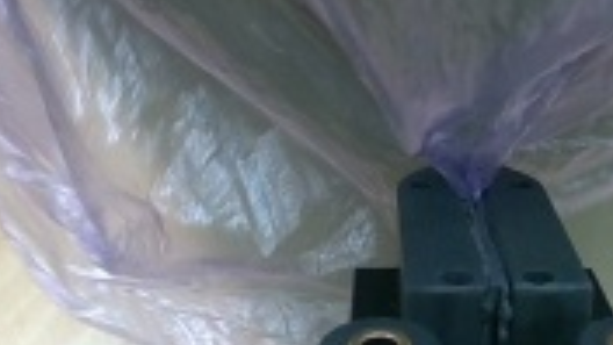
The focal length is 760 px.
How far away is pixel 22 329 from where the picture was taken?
0.24 m

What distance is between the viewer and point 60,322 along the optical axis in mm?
237

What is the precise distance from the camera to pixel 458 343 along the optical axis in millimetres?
80

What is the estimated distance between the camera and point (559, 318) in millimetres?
77

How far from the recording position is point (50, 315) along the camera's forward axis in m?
0.24
